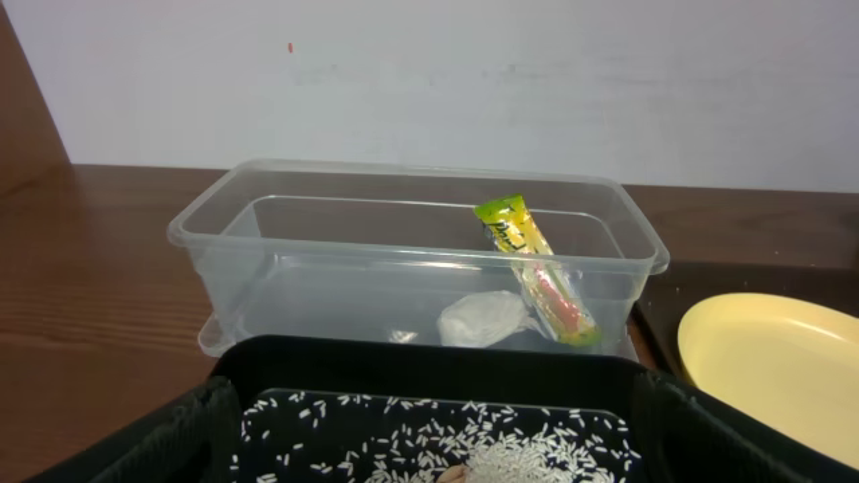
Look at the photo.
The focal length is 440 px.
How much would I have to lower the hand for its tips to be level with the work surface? The drop is 0.167 metres.
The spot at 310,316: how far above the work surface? It's 0.030 metres up.
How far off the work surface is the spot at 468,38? Its height is 0.180 metres.
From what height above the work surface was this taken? It's 0.246 metres up.
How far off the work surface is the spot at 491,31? It's 0.188 metres up.
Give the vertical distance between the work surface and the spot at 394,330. Its height is 0.019 metres.
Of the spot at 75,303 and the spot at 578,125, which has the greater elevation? The spot at 578,125 is higher.
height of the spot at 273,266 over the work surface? Its height is 0.081 metres.
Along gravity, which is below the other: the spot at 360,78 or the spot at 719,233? The spot at 719,233 is lower.
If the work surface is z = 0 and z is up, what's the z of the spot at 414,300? Its height is 0.054 metres.
